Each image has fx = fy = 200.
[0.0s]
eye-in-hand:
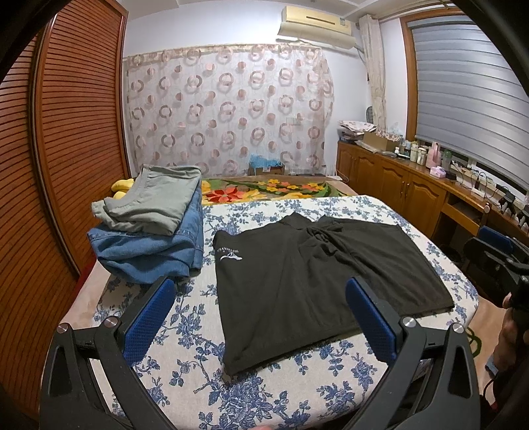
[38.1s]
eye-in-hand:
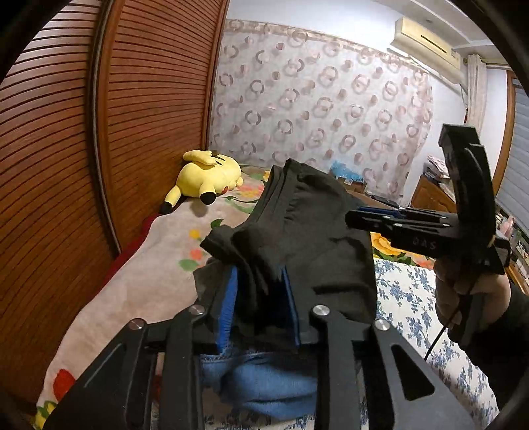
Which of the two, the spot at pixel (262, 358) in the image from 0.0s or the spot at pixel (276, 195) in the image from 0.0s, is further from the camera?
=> spot at pixel (276, 195) in the image from 0.0s
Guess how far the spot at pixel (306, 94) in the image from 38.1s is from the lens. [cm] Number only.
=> 159.0
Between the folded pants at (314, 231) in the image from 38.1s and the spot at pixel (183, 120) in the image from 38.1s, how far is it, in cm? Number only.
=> 85.4
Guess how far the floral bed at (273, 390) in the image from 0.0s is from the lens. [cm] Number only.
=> 15.6
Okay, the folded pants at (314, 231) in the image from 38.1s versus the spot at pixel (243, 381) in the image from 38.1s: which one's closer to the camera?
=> spot at pixel (243, 381) in the image from 38.1s
